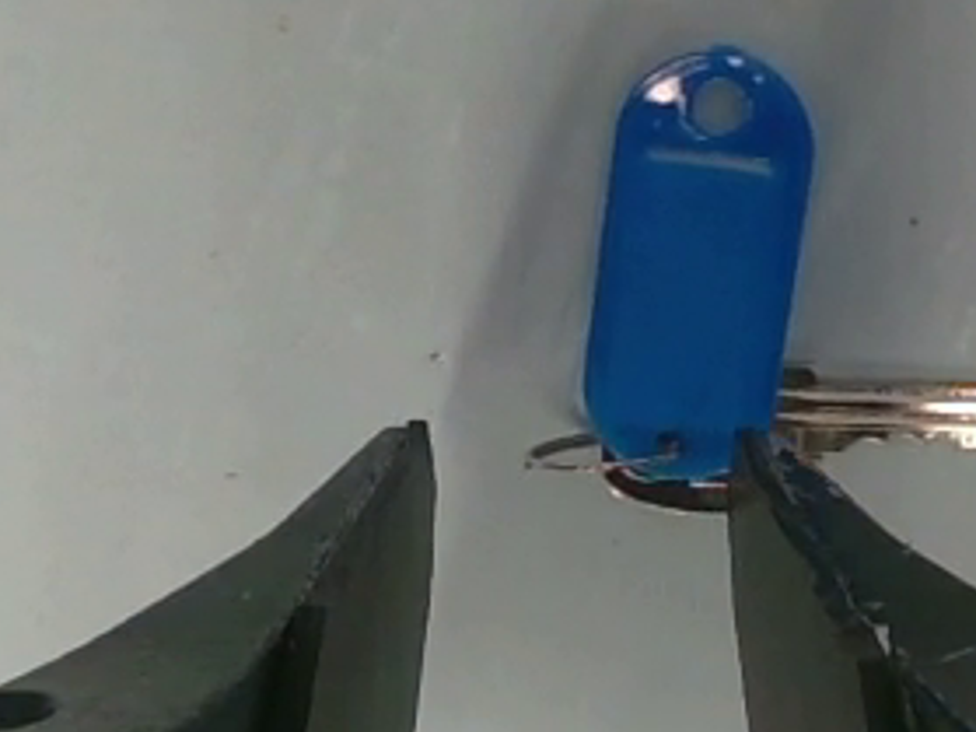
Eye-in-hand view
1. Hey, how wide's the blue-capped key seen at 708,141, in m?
0.02 metres
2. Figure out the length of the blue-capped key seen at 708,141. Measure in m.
0.05 metres
